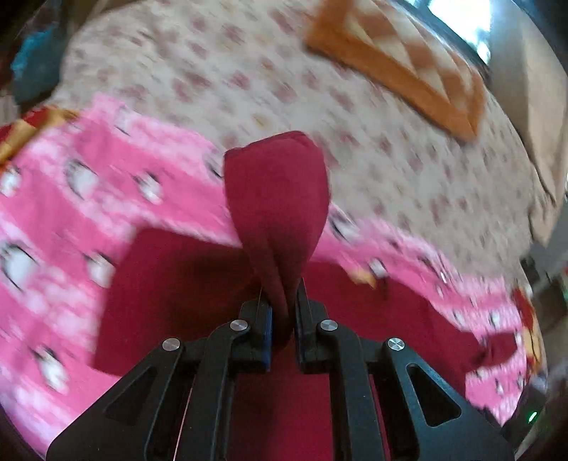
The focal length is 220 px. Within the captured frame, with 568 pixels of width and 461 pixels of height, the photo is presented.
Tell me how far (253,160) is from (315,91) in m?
0.245

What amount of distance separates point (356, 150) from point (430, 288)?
0.308 metres

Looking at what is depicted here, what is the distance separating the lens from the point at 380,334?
0.835 feet

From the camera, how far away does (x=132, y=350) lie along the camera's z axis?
15.0cm

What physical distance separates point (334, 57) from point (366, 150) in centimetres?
16.2

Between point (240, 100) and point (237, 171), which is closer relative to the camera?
point (237, 171)

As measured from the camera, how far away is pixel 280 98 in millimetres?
284

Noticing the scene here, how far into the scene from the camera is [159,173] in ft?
0.854

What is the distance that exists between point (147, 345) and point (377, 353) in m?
0.197

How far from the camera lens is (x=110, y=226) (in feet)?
0.688

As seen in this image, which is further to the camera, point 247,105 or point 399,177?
point 399,177

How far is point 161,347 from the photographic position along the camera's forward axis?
6.3cm

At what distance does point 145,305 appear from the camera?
0.608 feet

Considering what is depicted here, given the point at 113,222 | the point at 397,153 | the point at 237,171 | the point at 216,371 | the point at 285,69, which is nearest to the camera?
the point at 216,371

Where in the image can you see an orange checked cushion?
(408,60)

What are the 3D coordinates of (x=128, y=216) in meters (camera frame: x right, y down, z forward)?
(-0.196, -0.021, 0.232)

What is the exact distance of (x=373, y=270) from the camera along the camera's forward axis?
13.31 inches

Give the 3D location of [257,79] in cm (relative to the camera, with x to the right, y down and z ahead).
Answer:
(-3.7, -23.4, 27.3)
